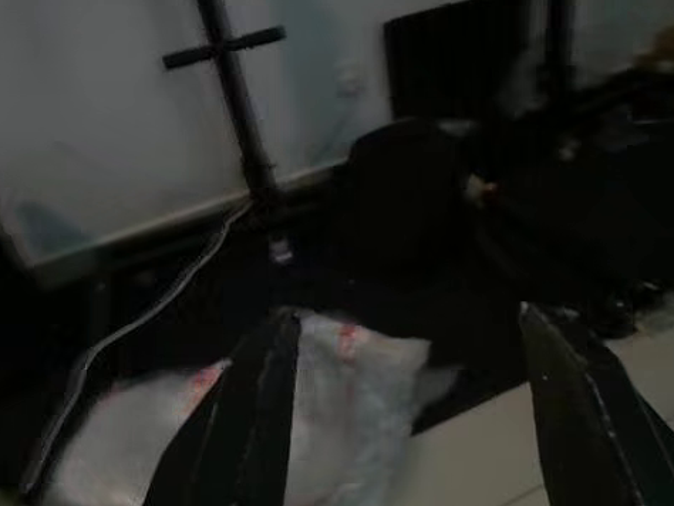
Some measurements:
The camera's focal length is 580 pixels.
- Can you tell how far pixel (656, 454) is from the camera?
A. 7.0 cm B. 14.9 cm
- A.
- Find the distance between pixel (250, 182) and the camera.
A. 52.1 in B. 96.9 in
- A.
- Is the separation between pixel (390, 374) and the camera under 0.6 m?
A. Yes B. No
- B.
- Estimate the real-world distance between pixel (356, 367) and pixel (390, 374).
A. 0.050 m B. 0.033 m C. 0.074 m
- C.
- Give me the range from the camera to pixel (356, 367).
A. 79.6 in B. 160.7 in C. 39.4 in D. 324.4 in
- C.
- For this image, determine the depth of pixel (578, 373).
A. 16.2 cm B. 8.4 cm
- B.
